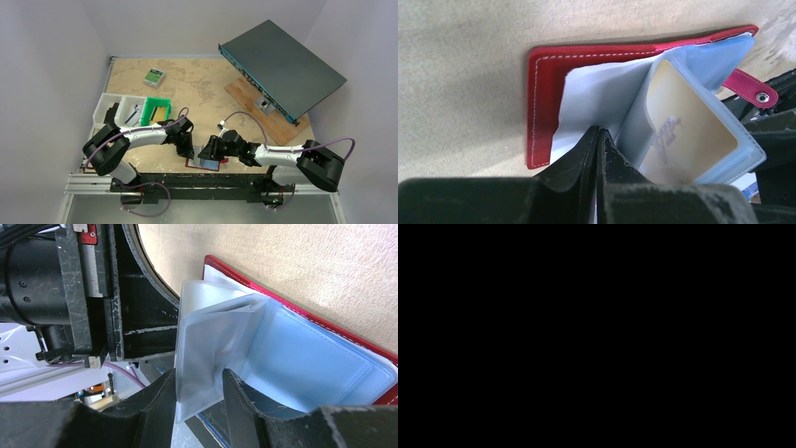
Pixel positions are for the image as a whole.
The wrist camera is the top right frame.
Camera view: the tan credit card at (688,130) left or right of the gripper?
right

If you want to line up with the card holder at (542,102), is it a left or a right move?
left

